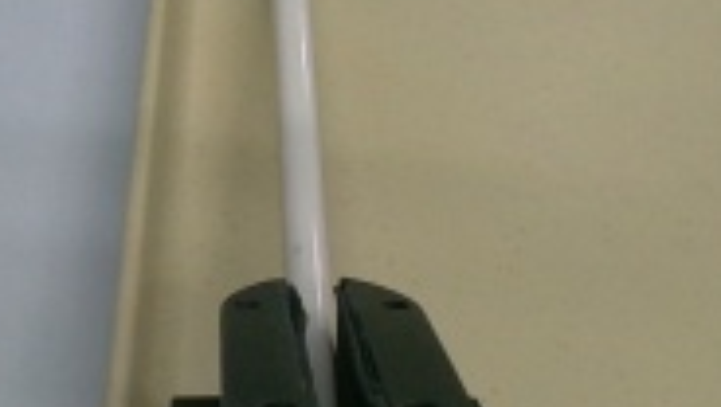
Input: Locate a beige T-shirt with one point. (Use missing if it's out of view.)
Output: missing
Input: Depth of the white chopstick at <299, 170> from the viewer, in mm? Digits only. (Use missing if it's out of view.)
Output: 138
